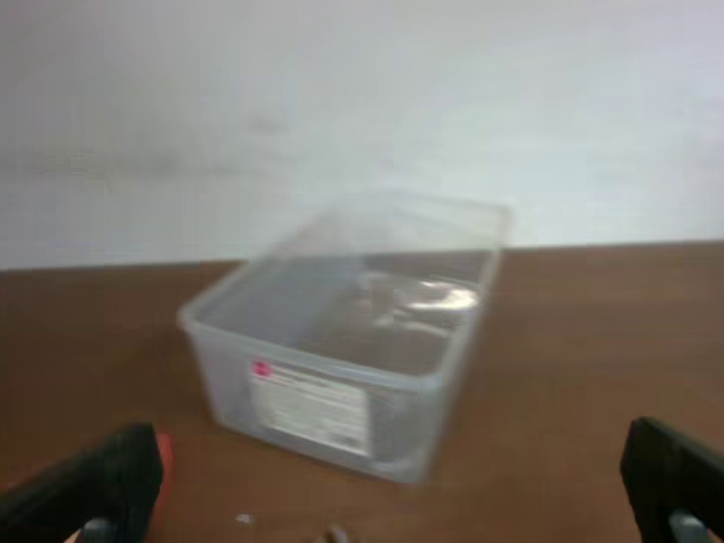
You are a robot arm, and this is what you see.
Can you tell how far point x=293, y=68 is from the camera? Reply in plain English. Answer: Somewhere near 0.547 m.
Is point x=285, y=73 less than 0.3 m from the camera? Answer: no
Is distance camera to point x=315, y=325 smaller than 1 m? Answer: yes
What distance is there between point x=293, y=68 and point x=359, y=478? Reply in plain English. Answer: 0.430 m
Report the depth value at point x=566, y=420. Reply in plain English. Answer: It's 0.374 m away.
